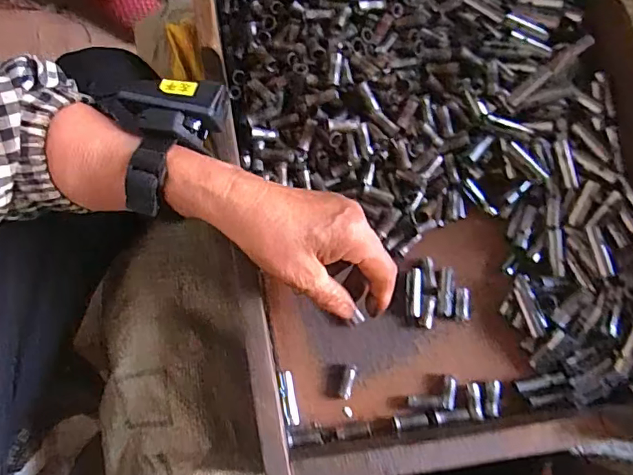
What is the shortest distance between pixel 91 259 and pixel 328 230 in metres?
0.265

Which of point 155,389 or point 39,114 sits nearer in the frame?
point 39,114

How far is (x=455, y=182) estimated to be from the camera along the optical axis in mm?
417

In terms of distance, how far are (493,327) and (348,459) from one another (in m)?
0.160

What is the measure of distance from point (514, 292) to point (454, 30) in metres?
0.217

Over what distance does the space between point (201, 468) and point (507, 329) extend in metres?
0.258

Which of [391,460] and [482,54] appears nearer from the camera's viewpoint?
[391,460]

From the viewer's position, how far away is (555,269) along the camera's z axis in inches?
15.64

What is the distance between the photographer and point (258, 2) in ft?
1.394

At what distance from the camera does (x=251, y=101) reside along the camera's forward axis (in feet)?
1.316

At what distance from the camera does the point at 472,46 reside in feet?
1.353

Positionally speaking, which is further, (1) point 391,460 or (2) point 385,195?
(2) point 385,195

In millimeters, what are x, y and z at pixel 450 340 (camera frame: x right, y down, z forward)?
(104, 81, 399)

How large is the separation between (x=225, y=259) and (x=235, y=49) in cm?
18.4

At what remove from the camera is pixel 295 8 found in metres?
0.408

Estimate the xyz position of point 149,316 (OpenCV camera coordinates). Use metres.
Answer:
(-0.137, 0.065, 0.392)

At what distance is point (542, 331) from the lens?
0.389 meters

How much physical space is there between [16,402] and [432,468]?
1.163 ft

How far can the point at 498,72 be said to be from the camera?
0.406 meters

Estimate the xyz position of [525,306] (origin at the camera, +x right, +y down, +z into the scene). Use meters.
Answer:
(0.159, 0.052, 0.395)

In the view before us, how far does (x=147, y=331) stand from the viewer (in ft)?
1.280
